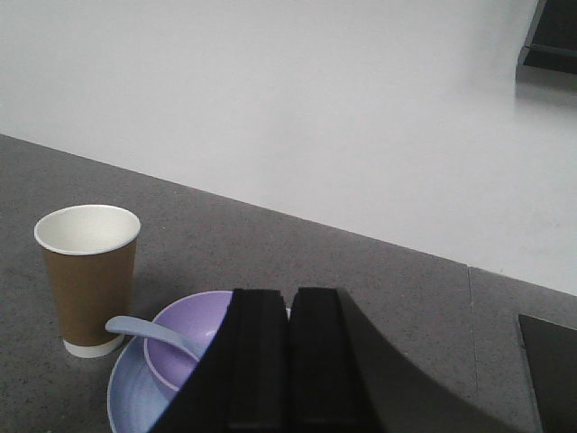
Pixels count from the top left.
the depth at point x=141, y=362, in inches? Roughly 16.6in from the viewpoint.
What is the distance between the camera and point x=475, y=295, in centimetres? Looks like 62.1cm.
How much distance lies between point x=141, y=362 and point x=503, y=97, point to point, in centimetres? roughly 54.7cm
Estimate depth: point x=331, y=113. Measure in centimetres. About 68.5cm from the camera.
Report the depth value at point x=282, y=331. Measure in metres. The camera is 0.095m from point x=282, y=331.
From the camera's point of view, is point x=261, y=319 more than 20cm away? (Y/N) N
